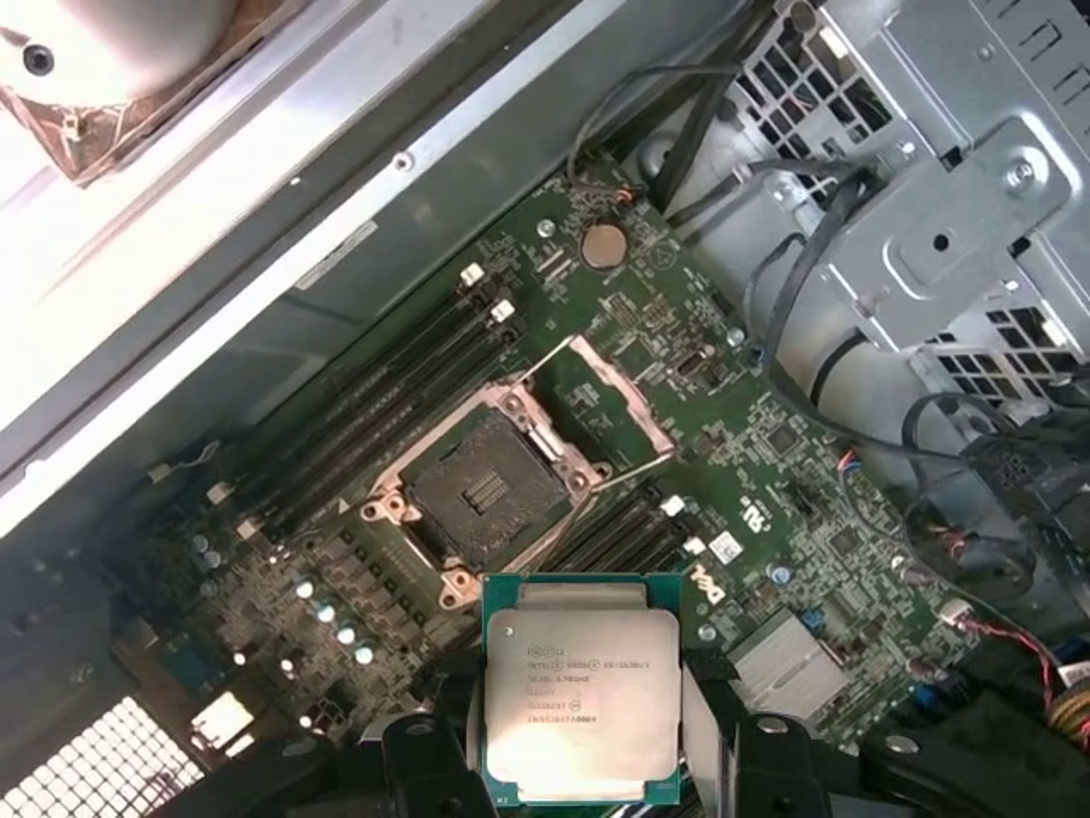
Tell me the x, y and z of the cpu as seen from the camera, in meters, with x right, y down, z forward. [0.009, 0.058, 0.144]
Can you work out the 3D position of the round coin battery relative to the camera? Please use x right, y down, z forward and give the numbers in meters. [0.026, -0.079, 0.305]
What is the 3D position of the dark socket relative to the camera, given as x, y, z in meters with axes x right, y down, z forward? [-0.034, 0.036, 0.315]
